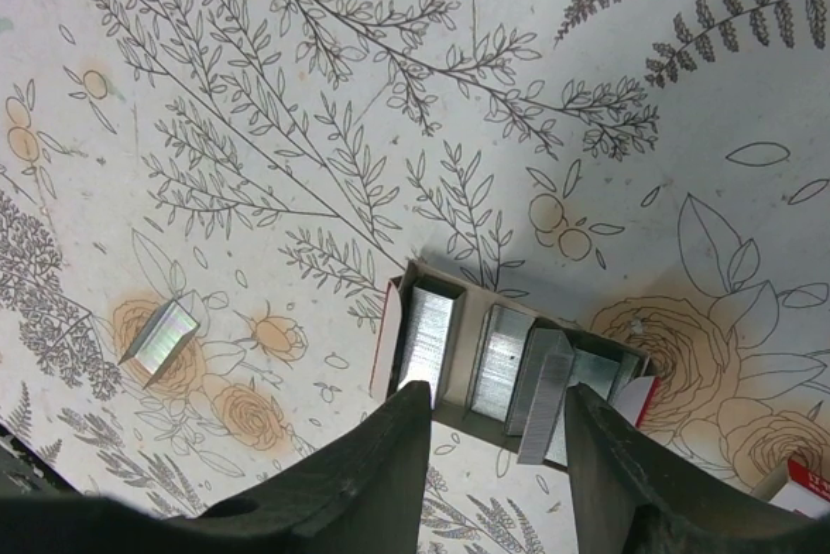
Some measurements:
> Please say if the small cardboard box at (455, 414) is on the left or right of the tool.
left
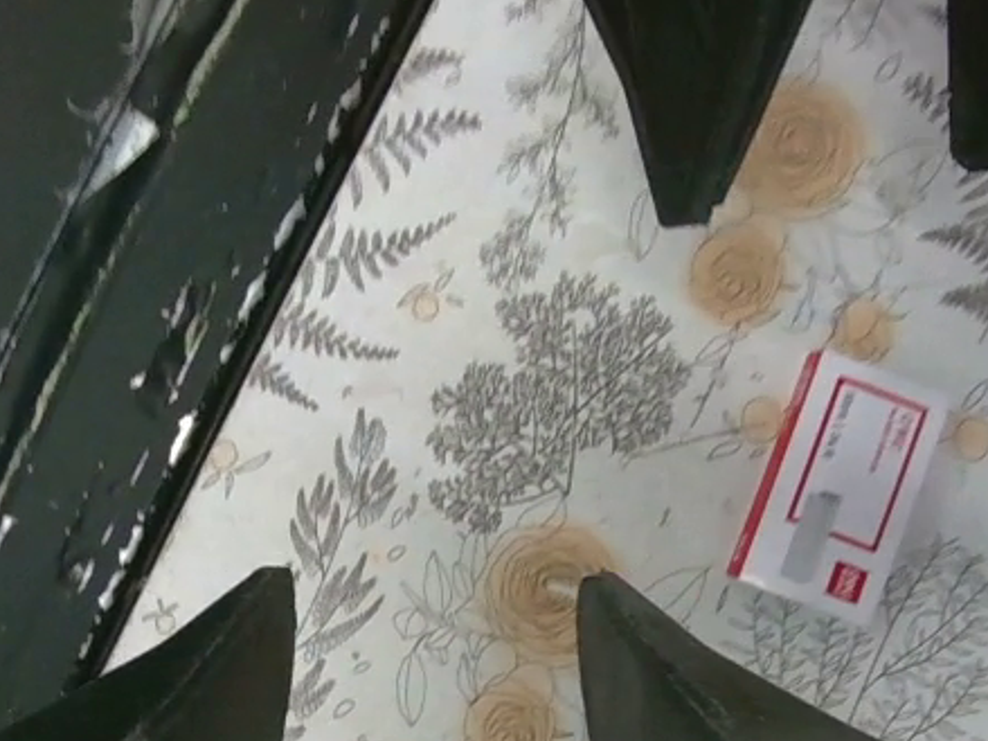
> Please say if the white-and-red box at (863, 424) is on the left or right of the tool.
right
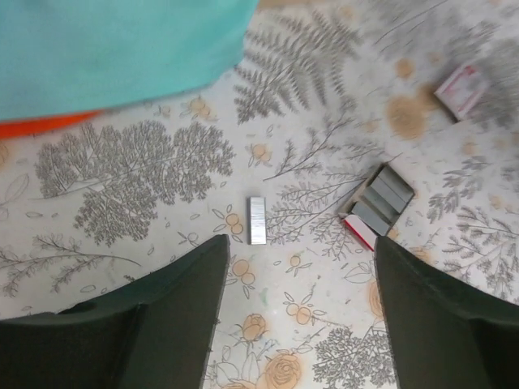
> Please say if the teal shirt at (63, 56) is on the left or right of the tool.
left
